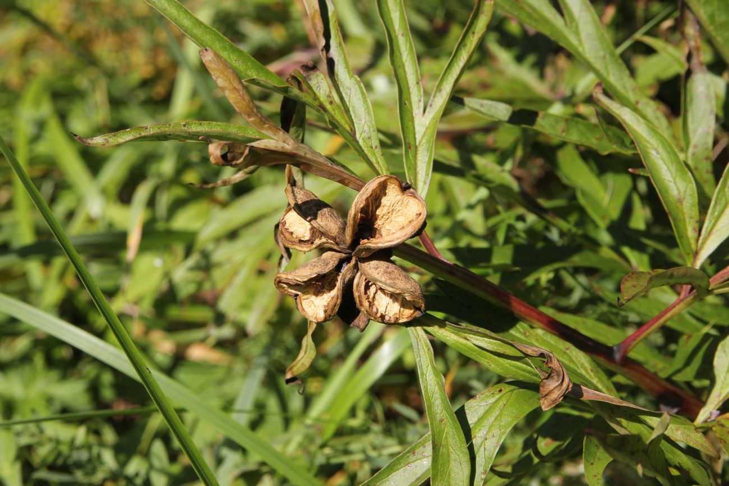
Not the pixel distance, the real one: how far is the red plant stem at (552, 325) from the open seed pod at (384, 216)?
8.9 cm
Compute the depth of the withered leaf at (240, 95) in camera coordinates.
28.0 cm
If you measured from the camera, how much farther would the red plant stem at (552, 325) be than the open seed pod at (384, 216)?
4.6 cm
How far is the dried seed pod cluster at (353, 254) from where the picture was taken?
28.9 cm
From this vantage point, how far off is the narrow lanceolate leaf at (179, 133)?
27.2 cm
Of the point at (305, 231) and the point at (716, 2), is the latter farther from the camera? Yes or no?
yes
